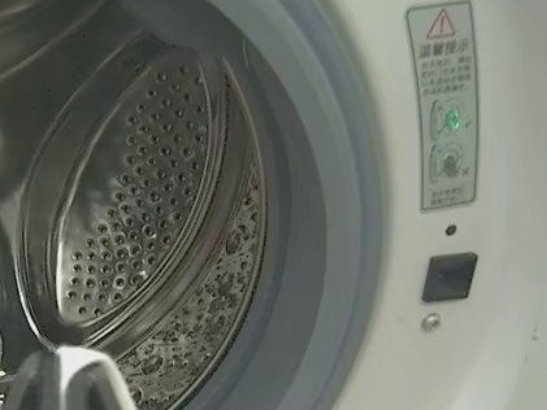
how far away is point (239, 328) from the camera in this shot
Give it in centimetres. Roughly is fine. Tell me briefly.
Answer: The estimated depth of point (239, 328) from the camera is 32 centimetres.
Give me the depth of point (360, 400). Give it in centimetres. Roughly is fine. Tell me briefly.
Answer: Point (360, 400) appears at a camera distance of 30 centimetres.
Is point (87, 264) at a shallower depth than point (485, 235)?
Answer: No.
